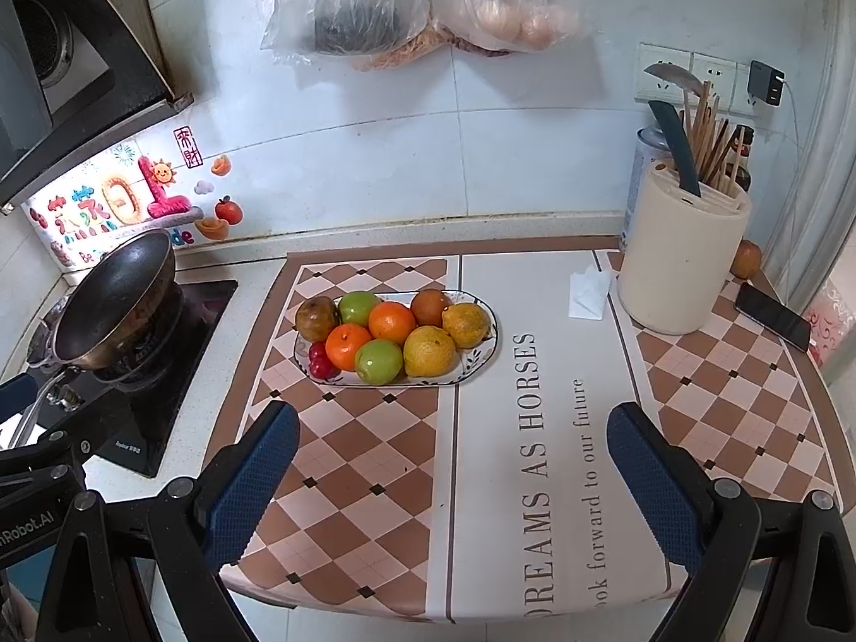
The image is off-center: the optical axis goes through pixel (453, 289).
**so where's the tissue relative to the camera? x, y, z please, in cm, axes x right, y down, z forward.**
[19.5, 0.1, 53.2]

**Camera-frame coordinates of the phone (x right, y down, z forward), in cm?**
[51.2, 3.4, 46.9]

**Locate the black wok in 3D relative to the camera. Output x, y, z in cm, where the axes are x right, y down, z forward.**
[-64.3, 1.4, 54.5]

